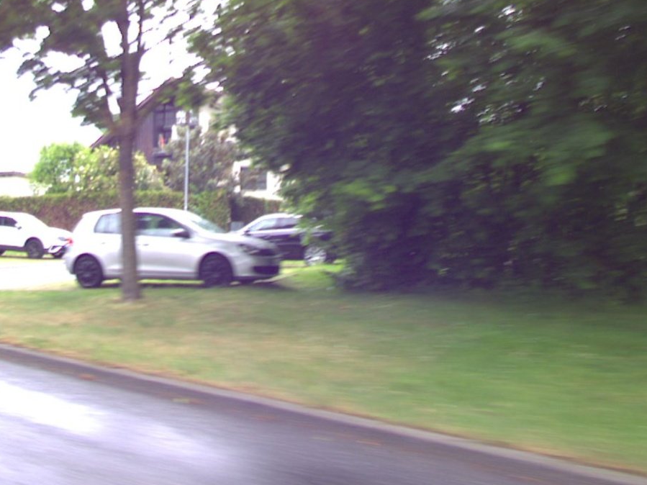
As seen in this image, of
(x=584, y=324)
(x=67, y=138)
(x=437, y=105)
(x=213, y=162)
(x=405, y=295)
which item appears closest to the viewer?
(x=584, y=324)

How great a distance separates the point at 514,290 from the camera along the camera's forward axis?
11425mm

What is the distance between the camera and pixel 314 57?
34.2ft

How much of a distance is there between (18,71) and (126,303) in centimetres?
372

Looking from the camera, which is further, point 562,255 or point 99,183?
point 99,183

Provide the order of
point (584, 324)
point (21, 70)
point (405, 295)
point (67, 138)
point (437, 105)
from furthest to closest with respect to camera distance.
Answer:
point (67, 138) → point (405, 295) → point (437, 105) → point (21, 70) → point (584, 324)

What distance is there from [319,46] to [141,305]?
446 centimetres

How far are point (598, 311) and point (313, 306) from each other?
3.85 metres

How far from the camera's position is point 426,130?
11884 millimetres

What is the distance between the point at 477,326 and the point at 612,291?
402cm

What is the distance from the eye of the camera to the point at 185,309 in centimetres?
950

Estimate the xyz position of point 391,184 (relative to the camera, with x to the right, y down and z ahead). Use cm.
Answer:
(90, -78, 1015)

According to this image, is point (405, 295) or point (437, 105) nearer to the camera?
point (437, 105)

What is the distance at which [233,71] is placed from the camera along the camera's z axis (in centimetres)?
1345

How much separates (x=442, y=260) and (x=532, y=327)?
15.3 feet

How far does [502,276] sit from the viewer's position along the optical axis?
12.3 metres

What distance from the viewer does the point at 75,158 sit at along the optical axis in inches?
1621

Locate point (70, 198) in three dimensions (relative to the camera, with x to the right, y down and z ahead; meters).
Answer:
(-14.40, -2.40, 39.14)

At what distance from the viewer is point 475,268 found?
12.2 meters

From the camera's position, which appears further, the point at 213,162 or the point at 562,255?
the point at 213,162

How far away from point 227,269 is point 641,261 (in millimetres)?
6365

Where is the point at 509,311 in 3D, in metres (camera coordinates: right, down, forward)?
(2.37, 0.87, 10.13)

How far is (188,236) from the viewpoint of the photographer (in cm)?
1239
